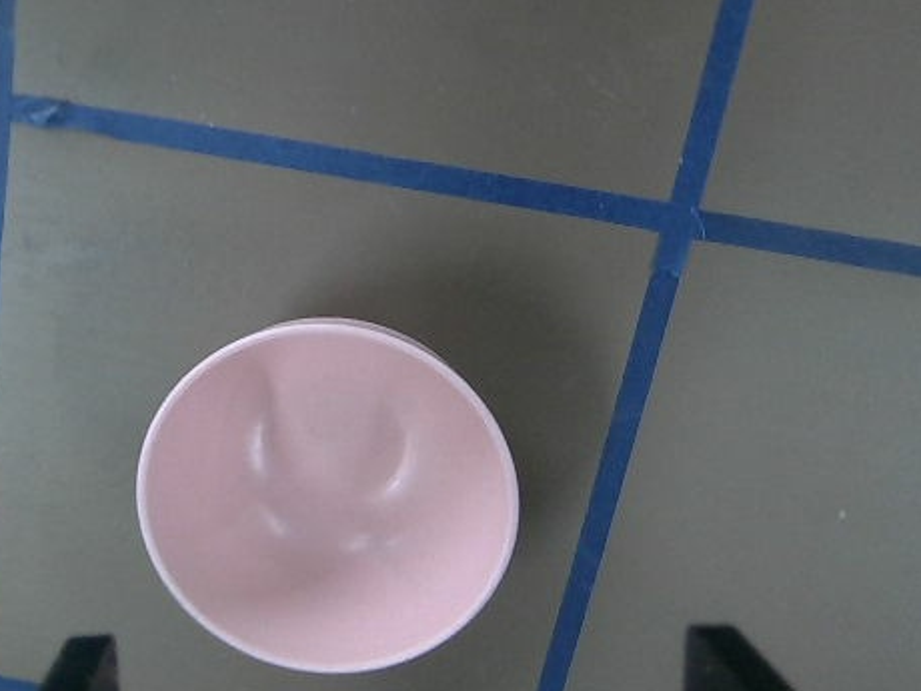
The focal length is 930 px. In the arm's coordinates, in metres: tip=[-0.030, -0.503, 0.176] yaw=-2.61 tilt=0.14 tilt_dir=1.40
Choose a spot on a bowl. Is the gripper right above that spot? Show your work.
Bowl: at (329, 485)
Where the gripper would land: (408, 386)
Gap right in the image ≈ -0.029 m
Gap up in the image ≈ -0.042 m
Image right, in the arm's axes = (cos(yaw), sin(yaw)) = (cos(-2.61), sin(-2.61)) = (-0.862, -0.507)
Image up, in the arm's axes = (-sin(yaw), cos(yaw)) = (0.507, -0.862)
Move = gap right × image right + gap up × image up = -0.029 × (-0.862, -0.507) + (-0.042) × (0.507, -0.862) = (0.004, 0.051) m
Goal = tip + move = (-0.030, -0.503) + (0.004, 0.051) = (-0.026, -0.452) m
Distance to move = √(0.004² + 0.051²) = 0.051 m
Lined up (within 0.02 m)? 0.051 ≥ 0.02, so no
